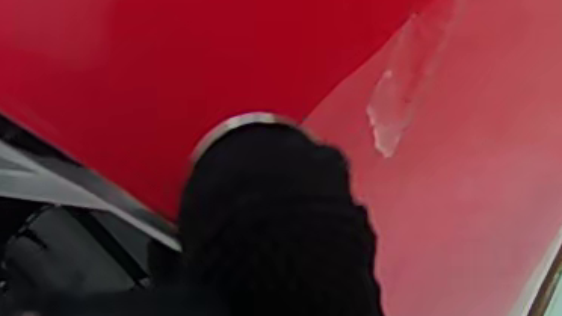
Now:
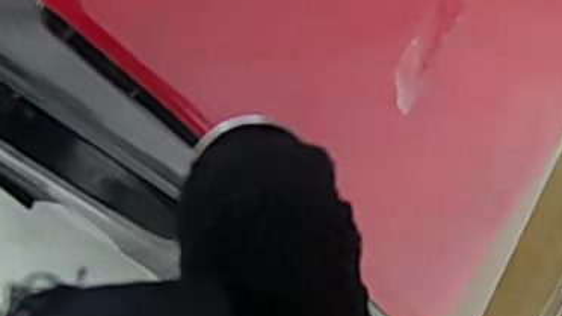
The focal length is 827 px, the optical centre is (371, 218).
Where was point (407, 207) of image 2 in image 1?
out of view
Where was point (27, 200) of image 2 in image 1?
out of view
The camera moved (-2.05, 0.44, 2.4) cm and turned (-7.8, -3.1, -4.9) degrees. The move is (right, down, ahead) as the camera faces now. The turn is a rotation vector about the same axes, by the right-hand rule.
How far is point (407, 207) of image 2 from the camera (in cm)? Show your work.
Same point in image 1: out of view, so can't triangulate
Estimated depth ~ 17.7 cm
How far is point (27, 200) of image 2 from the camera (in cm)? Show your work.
Same point in image 1: out of view, so can't triangulate
Estimated depth ~ 16.8 cm
